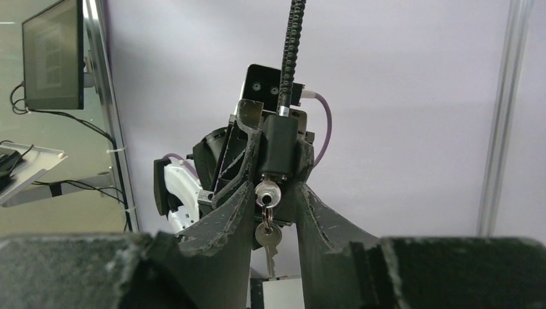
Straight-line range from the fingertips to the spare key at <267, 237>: 3cm.
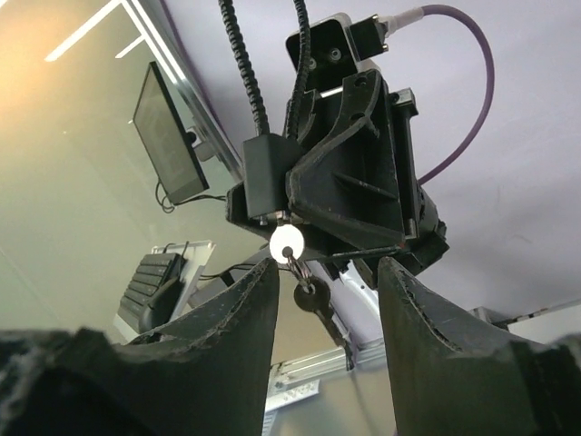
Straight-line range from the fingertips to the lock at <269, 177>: 4cm.
